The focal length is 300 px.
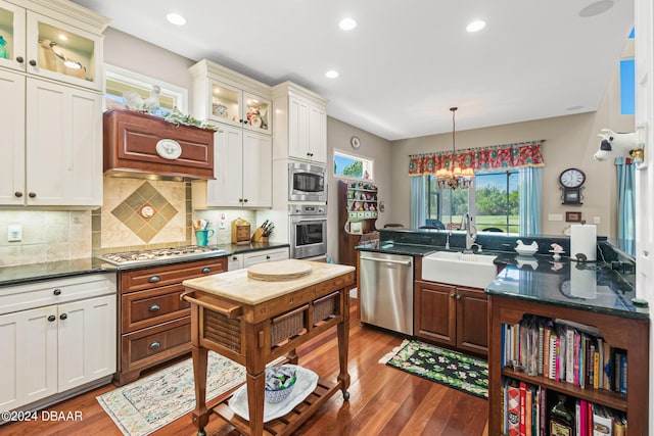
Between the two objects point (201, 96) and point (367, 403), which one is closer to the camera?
point (367, 403)

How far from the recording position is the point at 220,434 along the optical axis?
1.76 meters

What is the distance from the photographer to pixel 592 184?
4941 mm

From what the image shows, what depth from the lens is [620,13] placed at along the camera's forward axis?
2.45 metres

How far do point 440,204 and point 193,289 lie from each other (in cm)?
582

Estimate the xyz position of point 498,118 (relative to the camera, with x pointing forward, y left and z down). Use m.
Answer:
(5.31, -3.02, -1.75)

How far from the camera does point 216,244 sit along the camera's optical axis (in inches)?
137

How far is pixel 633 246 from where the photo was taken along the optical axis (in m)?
2.12

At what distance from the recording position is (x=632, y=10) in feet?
7.86

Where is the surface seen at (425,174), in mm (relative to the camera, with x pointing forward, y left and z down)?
(6488, -2126, -948)

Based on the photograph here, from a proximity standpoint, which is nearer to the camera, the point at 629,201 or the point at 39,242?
the point at 39,242

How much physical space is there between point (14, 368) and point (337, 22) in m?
3.33

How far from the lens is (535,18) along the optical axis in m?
2.52

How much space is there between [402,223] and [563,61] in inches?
162

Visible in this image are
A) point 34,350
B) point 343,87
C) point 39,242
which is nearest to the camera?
point 34,350

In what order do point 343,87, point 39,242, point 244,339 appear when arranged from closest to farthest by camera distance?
point 244,339
point 39,242
point 343,87

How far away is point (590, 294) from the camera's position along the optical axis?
1510 mm

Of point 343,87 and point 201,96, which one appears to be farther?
point 343,87

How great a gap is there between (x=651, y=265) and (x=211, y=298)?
1.94 m

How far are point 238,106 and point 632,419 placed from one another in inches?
149

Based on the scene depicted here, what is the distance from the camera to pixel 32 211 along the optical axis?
2.30m

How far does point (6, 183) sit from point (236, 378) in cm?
208

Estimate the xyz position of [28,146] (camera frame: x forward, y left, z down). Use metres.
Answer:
(2.05, 2.04, -0.49)
